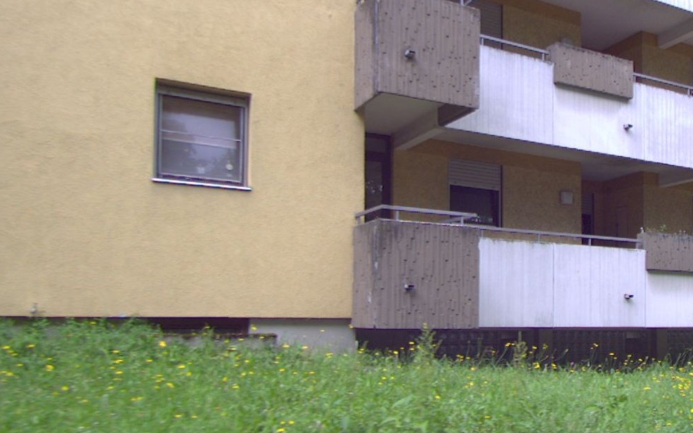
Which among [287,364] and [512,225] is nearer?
[287,364]

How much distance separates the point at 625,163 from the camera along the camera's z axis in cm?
1299

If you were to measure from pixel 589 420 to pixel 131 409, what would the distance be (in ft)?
12.6

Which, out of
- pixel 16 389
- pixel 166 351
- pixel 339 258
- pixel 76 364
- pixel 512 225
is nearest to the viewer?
pixel 16 389

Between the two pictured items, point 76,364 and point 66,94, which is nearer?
point 76,364

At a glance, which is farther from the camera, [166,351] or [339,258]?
[339,258]

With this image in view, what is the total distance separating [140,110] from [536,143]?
647cm

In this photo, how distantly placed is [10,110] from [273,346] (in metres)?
3.54

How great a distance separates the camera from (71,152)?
8.13m

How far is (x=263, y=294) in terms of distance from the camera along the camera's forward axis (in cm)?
864

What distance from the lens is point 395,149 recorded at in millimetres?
11249

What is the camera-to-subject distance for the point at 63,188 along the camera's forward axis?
26.5 ft

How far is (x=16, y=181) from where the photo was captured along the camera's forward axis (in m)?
7.93

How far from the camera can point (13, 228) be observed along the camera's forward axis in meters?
7.88

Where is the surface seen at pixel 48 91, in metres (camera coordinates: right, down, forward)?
(-3.06, -1.22, 8.14)

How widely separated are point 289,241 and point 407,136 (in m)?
2.99

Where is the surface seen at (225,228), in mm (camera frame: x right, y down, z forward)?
(-1379, 151, 8587)

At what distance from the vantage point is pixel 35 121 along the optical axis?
26.5 ft

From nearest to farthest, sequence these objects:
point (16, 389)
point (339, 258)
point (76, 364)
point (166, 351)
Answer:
1. point (16, 389)
2. point (76, 364)
3. point (166, 351)
4. point (339, 258)

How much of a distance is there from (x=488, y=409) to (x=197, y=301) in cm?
395

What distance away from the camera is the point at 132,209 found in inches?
326

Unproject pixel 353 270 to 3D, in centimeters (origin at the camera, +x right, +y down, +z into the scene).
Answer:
(10, 65, 883)

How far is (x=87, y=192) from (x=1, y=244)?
95 centimetres
